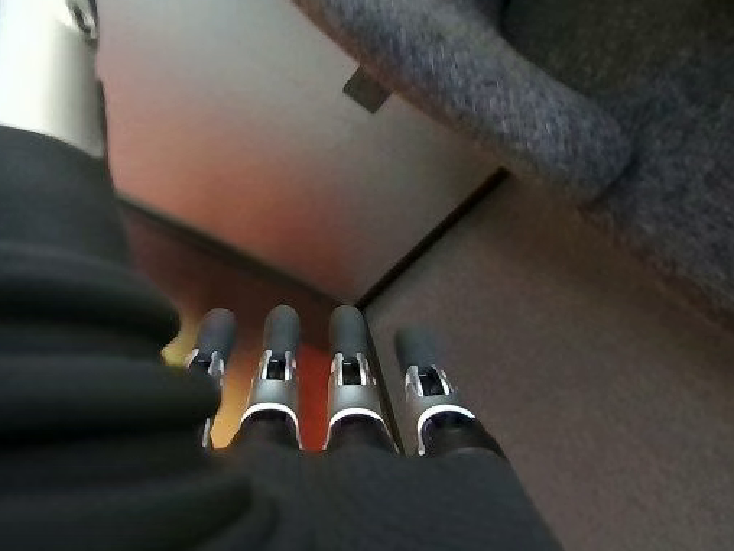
Prompt: Work out which of the spot at (620,382) and the spot at (533,77) is closer to the camera.
Response: The spot at (533,77) sits closer.

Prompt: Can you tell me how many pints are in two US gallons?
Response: 16 pints

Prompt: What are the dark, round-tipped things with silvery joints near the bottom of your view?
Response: Robot fingers

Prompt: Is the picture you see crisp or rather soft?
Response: Rather soft

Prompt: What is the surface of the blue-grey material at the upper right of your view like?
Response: Fuzzy, flecked fabric

